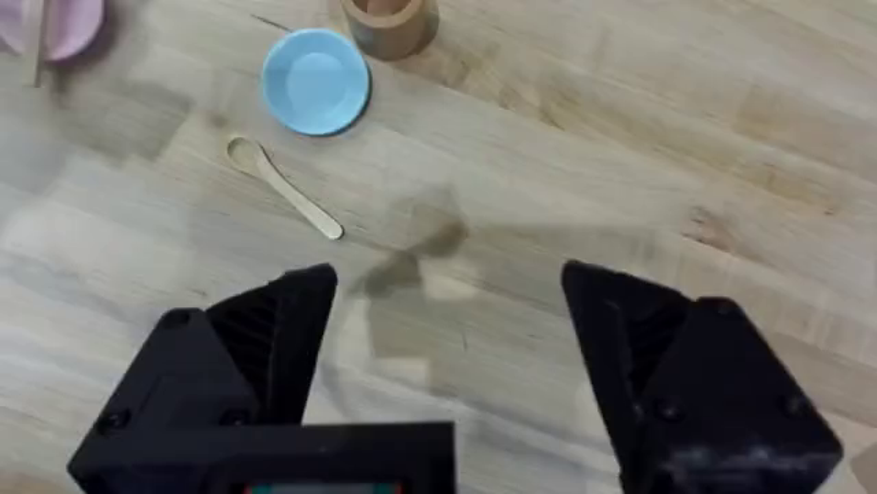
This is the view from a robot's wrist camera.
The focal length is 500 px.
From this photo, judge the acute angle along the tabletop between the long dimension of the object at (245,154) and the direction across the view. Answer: 45°
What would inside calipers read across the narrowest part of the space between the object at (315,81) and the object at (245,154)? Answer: 2.4cm
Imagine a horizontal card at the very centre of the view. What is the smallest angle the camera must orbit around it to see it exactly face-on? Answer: 2°
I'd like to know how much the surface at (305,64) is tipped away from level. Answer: 3°
